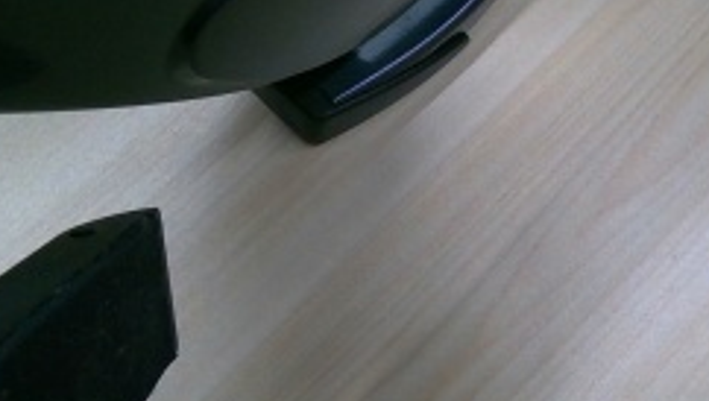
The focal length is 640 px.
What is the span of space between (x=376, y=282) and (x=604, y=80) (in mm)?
85

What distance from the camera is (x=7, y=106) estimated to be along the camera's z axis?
78mm

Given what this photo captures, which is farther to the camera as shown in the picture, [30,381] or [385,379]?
[385,379]

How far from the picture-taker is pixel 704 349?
15.4 centimetres

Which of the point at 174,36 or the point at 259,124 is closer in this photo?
the point at 174,36

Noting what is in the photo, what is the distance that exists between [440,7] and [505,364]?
0.304ft

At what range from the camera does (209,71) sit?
0.100 metres

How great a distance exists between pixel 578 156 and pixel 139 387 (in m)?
0.124

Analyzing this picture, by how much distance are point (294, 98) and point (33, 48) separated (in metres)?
0.087

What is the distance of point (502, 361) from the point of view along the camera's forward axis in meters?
0.153

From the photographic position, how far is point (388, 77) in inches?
6.39

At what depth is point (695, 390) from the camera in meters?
0.152

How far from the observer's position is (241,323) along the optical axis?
6.12 inches

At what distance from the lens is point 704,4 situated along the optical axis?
0.584ft

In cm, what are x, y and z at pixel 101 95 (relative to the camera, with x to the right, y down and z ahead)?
(-3.2, -1.4, 8.8)

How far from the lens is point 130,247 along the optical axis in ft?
0.283

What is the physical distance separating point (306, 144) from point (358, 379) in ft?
0.198

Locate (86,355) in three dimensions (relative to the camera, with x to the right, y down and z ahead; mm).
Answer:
(-30, 18, 77)

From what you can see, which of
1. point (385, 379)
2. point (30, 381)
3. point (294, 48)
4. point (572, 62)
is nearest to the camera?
point (30, 381)

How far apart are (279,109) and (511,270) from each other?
2.80 inches

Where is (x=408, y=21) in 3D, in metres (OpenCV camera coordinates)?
(0.014, -0.046, 0.165)

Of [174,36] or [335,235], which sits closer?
[174,36]

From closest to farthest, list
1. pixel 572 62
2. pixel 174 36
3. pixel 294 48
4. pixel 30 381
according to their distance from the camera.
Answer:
pixel 30 381
pixel 174 36
pixel 294 48
pixel 572 62
